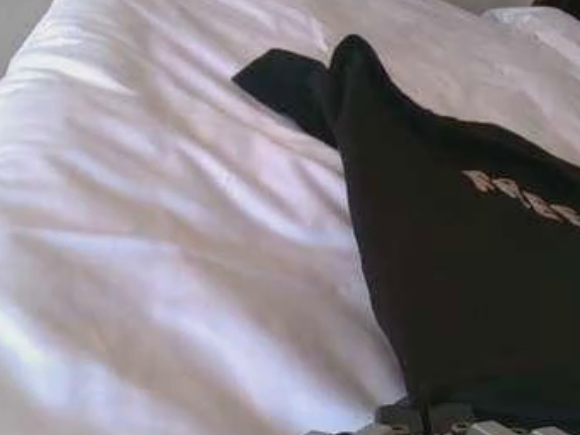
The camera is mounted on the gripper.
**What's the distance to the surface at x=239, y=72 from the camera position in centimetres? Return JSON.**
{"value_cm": 70.4}

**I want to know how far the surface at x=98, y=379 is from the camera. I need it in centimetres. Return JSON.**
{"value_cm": 30.5}

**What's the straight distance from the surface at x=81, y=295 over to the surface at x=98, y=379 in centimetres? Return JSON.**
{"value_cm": 5.8}

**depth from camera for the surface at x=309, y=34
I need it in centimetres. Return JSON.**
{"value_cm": 92.0}

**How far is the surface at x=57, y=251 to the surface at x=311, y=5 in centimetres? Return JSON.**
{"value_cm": 76.7}

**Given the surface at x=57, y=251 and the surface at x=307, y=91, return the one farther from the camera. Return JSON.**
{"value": "surface at x=307, y=91"}

